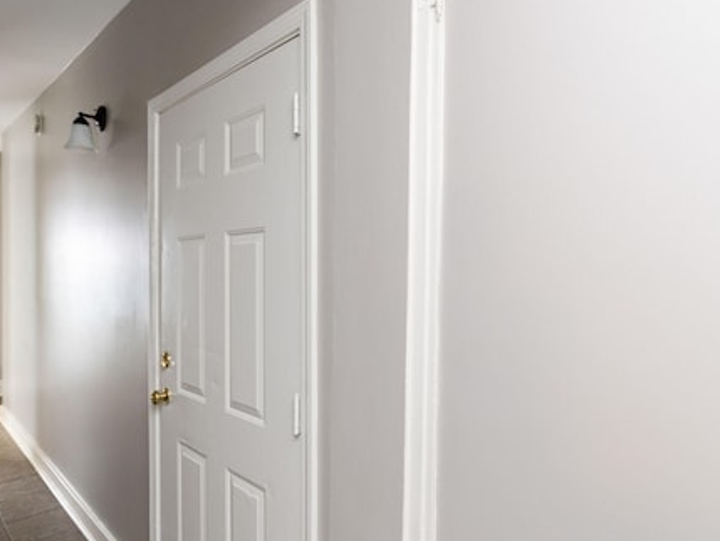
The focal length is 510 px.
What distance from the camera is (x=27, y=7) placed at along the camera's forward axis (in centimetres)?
222

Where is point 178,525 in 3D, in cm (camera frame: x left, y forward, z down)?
(65, 181, 91)

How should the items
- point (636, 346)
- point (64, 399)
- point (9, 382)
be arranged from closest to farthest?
point (636, 346)
point (64, 399)
point (9, 382)

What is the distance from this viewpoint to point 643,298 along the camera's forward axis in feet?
2.33

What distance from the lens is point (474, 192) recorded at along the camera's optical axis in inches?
35.8

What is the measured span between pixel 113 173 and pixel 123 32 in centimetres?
63

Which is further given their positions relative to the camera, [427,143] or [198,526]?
[198,526]

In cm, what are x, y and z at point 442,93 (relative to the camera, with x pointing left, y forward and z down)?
(-15, 96, -33)

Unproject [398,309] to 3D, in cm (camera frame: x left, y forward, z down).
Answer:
(-8, 100, 8)

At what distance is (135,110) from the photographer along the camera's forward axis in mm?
2141

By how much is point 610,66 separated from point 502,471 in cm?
66

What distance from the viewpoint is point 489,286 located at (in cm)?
89

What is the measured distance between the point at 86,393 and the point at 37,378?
106 centimetres

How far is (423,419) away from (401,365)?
0.36 feet

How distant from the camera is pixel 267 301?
140 cm

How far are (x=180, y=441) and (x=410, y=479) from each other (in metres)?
1.11

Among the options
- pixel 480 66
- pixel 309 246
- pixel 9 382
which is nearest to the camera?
pixel 480 66

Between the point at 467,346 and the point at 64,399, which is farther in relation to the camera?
the point at 64,399

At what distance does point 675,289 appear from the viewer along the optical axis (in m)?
0.68

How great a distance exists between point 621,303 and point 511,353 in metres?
0.20

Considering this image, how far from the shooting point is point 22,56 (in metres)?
2.72

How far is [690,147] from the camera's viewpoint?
666mm

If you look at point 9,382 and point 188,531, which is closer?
point 188,531
